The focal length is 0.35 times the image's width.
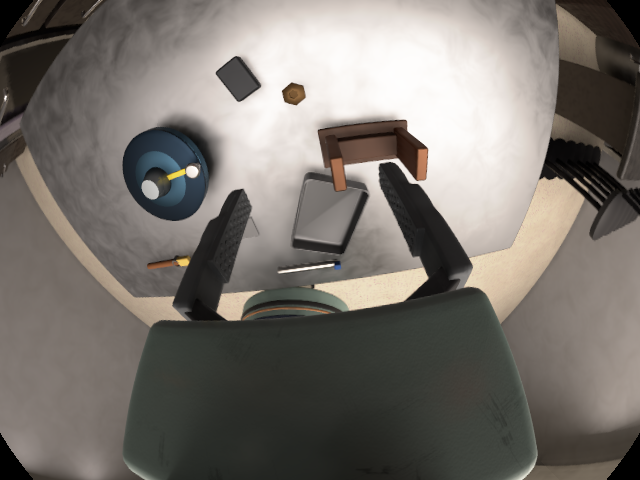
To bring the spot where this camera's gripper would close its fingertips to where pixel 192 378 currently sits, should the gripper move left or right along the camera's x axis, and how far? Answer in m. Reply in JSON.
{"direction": "left", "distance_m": 0.021}

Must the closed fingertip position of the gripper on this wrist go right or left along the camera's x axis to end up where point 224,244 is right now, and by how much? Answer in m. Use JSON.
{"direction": "left", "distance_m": 0.039}

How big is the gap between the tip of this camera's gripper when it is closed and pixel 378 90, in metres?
0.214

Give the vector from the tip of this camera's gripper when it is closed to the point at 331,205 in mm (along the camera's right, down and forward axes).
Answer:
(24, -24, 235)

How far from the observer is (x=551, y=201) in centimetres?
129.2

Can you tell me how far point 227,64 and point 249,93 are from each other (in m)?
0.050

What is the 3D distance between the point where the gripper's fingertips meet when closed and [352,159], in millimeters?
164

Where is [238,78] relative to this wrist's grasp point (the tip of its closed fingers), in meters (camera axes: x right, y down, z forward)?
(-0.094, -0.163, 0.081)

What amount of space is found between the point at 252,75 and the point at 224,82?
0.036 m

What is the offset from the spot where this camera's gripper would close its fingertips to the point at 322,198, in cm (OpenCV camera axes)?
(0.9, -3.4, 22.5)

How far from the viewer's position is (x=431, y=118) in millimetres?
265

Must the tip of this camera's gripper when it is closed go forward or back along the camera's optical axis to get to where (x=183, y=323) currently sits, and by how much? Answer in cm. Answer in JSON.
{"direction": "back", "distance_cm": 8.4}

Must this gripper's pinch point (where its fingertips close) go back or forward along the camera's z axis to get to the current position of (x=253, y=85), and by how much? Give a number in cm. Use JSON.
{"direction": "forward", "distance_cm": 8.9}

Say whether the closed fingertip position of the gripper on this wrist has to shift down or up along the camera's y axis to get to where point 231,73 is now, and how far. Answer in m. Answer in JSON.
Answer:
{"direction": "up", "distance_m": 0.169}

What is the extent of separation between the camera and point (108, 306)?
201.4 cm

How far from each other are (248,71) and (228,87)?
3.2cm

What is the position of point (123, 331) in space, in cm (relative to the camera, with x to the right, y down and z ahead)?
(-281.5, 131.1, 216.3)

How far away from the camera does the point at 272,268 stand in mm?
473

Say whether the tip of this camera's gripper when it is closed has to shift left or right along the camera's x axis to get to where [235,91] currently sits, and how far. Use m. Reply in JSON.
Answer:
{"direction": "left", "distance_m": 0.099}

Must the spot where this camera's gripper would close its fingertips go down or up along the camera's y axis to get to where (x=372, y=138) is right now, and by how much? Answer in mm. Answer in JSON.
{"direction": "up", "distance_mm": 92}
